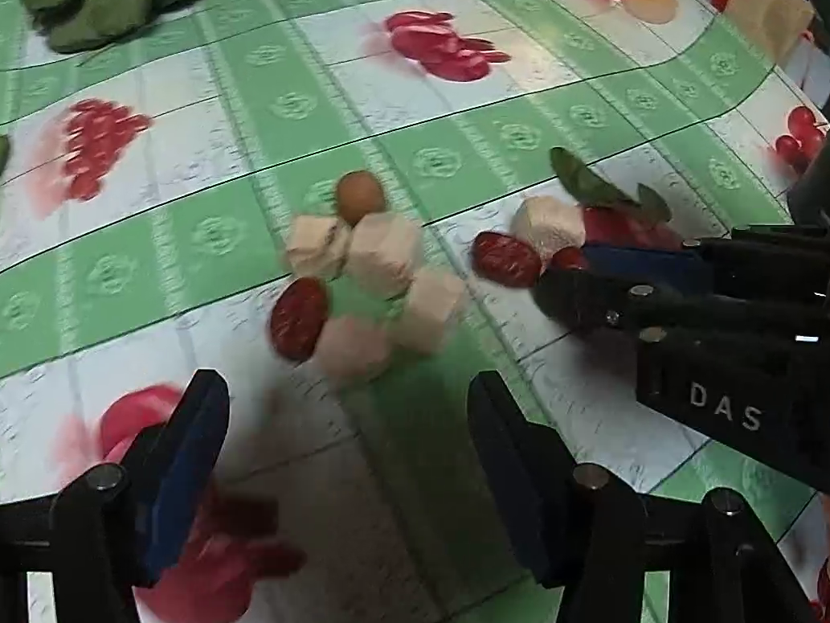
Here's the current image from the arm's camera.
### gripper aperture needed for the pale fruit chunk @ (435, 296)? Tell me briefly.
Roughly 1.6cm.

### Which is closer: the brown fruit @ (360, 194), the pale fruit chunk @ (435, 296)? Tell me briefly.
the pale fruit chunk

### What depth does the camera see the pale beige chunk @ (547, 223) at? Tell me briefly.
17.1cm from the camera.

